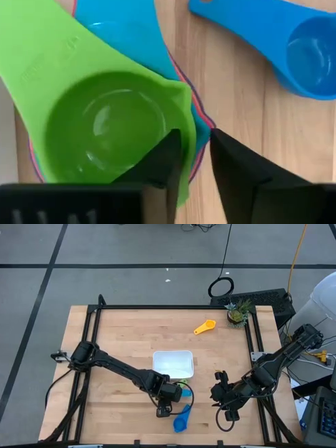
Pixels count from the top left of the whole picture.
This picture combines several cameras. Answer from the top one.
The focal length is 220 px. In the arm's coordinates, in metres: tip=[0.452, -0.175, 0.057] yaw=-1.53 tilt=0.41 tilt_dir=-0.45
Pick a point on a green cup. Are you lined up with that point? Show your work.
Green cup: at (104, 121)
Spot straight below the gripper: (196, 142)
Offset right in the picture ≈ -0.046 m
Offset up in the picture ≈ 0.010 m
Picture right, in the arm's axes = (cos(yaw), sin(yaw)) = (cos(-1.53), sin(-1.53)) = (0.041, -0.999)
Picture up, in the arm's axes = (-sin(yaw), cos(yaw)) = (0.999, 0.041)
Move = offset right · picture right + offset up · picture up = -0.046 · (0.041, -0.999) + 0.010 · (0.999, 0.041) = (0.008, 0.046) m
Goal = tip + move = (0.452, -0.175) + (0.008, 0.046) = (0.460, -0.129) m
Distance to move = √(0.008² + 0.046²) = 0.047 m
Lined up (within 0.02 m)? 0.047 ≥ 0.02, so no
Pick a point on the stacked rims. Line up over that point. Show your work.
Stacked rims: at (193, 128)
Spot straight below the gripper: (196, 142)
Offset right in the picture ≈ -0.003 m
Offset up in the picture ≈ 0.008 m
Picture right, in the arm's axes = (cos(yaw), sin(yaw)) = (cos(-1.53), sin(-1.53)) = (0.041, -0.999)
Picture up, in the arm's axes = (-sin(yaw), cos(yaw)) = (0.999, 0.041)
Move = offset right · picture right + offset up · picture up = -0.003 · (0.041, -0.999) + 0.008 · (0.999, 0.041) = (0.008, 0.003) m
Goal = tip + move = (0.452, -0.175) + (0.008, 0.003) = (0.460, -0.172) m
Distance to move = √(0.008² + 0.003²) = 0.009 m
Lined up before moving (within 0.02 m)? 0.009 < 0.02, so yes
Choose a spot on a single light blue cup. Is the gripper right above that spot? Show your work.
Single light blue cup: at (316, 54)
Spot straight below the gripper: (196, 142)
Offset right in the picture ≈ 0.113 m
Offset up in the picture ≈ 0.059 m
Picture right, in the arm's axes = (cos(yaw), sin(yaw)) = (cos(-1.53), sin(-1.53)) = (0.041, -0.999)
Picture up, in the arm's axes = (-sin(yaw), cos(yaw)) = (0.999, 0.041)
Move = offset right · picture right + offset up · picture up = 0.113 · (0.041, -0.999) + 0.059 · (0.999, 0.041) = (0.064, -0.110) m
Goal = tip + move = (0.452, -0.175) + (0.064, -0.110) = (0.516, -0.285) m
Distance to move = √(0.064² + (-0.110)²) = 0.127 m
Lined up (within 0.02 m)? 0.127 ≥ 0.02, so no
